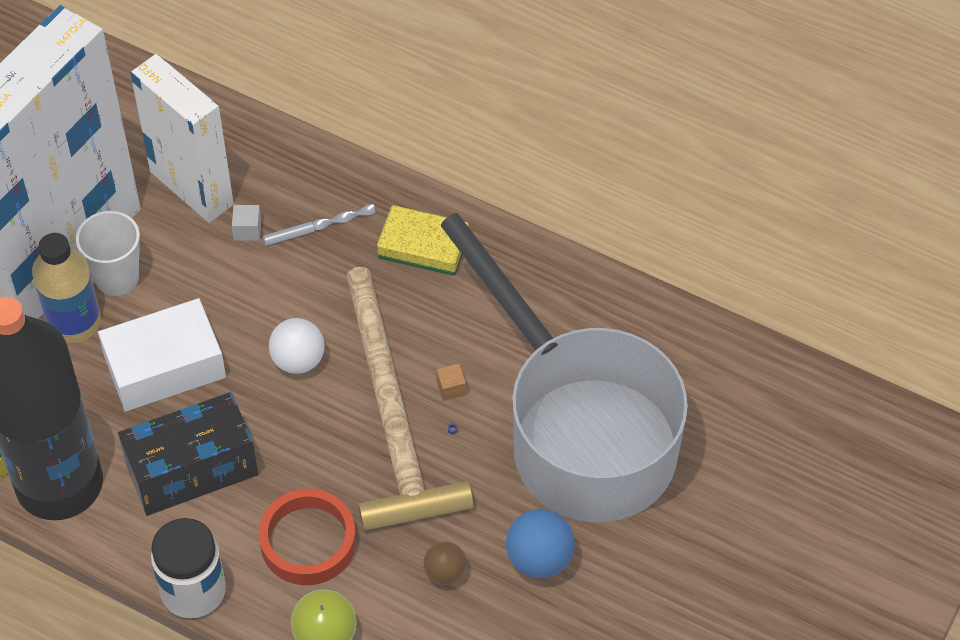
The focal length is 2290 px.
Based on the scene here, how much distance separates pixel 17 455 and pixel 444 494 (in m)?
0.413

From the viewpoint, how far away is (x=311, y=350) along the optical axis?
7.595ft

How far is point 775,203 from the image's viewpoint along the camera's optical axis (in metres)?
3.296

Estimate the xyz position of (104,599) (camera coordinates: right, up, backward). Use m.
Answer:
(-0.484, -0.361, -2.953)

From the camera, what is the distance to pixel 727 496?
7.467 ft

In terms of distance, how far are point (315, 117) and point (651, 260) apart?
0.549 meters

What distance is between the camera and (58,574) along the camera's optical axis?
9.752 ft

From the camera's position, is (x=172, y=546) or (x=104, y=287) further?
(x=104, y=287)

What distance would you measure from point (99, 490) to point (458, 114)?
1254 millimetres

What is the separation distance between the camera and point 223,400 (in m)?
2.255

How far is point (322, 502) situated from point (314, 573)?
3.21 inches

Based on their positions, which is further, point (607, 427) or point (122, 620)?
point (122, 620)

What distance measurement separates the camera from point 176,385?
2.325 m

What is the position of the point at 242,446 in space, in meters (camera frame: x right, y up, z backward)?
(-0.231, -0.123, -2.230)

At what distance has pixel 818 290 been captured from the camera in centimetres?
321.5

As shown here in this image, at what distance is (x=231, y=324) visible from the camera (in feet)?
7.826

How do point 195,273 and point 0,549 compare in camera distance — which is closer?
point 195,273
